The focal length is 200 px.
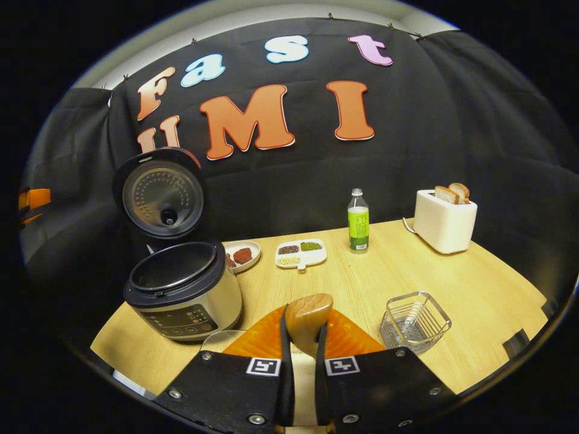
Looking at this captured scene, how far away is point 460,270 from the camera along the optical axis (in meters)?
0.33

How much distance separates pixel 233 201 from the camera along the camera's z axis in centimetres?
80.9

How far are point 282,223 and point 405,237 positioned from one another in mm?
504

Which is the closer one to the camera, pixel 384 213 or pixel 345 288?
pixel 345 288

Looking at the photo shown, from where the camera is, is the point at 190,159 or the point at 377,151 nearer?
the point at 190,159

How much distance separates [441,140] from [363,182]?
1.631 ft

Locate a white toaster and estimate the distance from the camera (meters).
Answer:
[444, 220], 0.396 meters

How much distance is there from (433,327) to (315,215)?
2.160 ft

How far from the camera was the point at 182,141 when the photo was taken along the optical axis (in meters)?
0.72

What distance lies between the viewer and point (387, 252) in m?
0.53

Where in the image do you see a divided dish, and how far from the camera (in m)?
(301,253), 0.612 m

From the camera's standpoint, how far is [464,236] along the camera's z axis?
369mm

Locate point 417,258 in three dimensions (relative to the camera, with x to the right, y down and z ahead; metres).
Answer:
(0.362, 0.133, 0.451)

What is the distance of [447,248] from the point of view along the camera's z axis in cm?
40.0

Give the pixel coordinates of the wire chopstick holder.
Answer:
[415,318]

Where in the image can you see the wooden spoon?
[308,312]

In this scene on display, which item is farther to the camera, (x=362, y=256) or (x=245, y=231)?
(x=245, y=231)

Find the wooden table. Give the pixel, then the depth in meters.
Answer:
[456, 283], 0.293 meters

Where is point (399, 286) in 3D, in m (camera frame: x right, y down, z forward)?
(0.252, 0.182, 0.365)

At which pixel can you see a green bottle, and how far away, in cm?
[357, 226], 53.3 cm

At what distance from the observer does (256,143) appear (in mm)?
713

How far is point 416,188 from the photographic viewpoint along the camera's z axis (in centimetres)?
73.1

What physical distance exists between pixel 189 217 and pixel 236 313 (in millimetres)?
274
